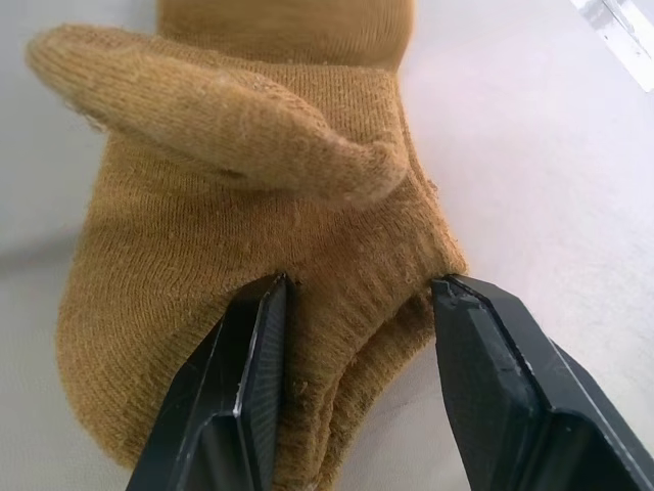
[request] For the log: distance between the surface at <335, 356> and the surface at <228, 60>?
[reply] 8 centimetres
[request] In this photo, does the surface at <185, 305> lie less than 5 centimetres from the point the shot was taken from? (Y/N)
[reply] N
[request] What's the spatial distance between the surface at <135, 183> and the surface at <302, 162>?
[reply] 4 centimetres
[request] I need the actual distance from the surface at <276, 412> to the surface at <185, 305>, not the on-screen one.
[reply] 3 centimetres
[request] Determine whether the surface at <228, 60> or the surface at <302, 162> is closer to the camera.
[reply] the surface at <302, 162>
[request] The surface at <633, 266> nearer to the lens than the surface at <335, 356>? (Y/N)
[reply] N
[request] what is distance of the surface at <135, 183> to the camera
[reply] 10 centimetres
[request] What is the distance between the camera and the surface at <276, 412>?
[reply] 8 centimetres
